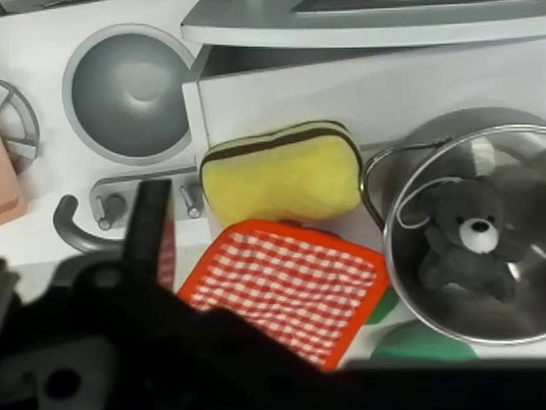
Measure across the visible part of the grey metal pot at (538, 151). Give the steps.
Physical size ≈ 12.4 cm
Edges: (454, 336), (511, 109)
Size in the image = sqrt((511 - 454)^2 + (336 - 109)^2) = 234 px
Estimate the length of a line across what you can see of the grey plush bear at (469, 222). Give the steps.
Physical size ≈ 6.2 cm
Edges: (467, 179), (473, 291)
Size in the image = sqrt((473 - 467)^2 + (291 - 179)^2) = 112 px
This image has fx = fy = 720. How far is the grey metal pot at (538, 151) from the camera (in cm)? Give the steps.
Distance = focal length * physical size / size in the image = 720 * 12.4 / 234 = 38.2 cm
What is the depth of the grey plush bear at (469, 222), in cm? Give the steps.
Distance = focal length * physical size / size in the image = 720 * 6.2 / 112 = 39.9 cm
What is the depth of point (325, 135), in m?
0.368
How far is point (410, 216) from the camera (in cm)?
40.9
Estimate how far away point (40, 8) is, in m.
0.833
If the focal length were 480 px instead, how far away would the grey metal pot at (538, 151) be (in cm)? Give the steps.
Distance = focal length * physical size / size in the image = 480 * 12.4 / 234 = 25.4 cm
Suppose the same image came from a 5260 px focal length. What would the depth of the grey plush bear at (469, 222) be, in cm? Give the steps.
Distance = focal length * physical size / size in the image = 5260 * 6.2 / 112 = 291.2 cm
